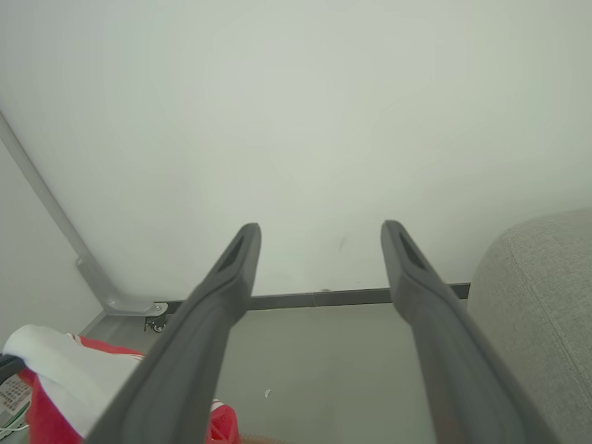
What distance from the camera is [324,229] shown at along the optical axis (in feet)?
2.226

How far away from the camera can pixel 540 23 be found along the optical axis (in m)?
0.408

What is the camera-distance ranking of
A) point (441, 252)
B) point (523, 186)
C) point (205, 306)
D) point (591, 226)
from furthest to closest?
point (441, 252) > point (523, 186) > point (591, 226) > point (205, 306)

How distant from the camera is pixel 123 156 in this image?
27.32 inches

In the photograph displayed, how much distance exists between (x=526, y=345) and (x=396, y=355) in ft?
1.302

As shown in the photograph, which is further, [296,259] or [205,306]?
[296,259]

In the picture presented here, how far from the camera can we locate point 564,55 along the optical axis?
0.422 m

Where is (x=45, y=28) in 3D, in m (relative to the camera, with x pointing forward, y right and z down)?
(0.577, -0.482, -0.374)

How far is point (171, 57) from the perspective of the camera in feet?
1.822

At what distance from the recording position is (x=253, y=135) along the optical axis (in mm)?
601

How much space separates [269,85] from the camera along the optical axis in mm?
544

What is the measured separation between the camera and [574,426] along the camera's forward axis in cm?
19.7

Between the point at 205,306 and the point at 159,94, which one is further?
the point at 159,94

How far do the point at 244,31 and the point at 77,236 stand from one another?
71.7 cm

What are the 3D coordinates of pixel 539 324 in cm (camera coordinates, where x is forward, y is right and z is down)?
(25.9, 21.5, 9.0)

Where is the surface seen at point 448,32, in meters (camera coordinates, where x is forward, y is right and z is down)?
(0.442, 0.228, -0.283)

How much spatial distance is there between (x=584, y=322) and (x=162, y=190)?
743 mm

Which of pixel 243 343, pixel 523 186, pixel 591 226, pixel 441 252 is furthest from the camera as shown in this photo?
pixel 243 343

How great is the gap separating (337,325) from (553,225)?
20.05 inches

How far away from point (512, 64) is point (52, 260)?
3.500 ft

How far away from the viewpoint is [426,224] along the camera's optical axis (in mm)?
622

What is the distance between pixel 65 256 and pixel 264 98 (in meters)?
0.691

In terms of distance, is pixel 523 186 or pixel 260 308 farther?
pixel 260 308
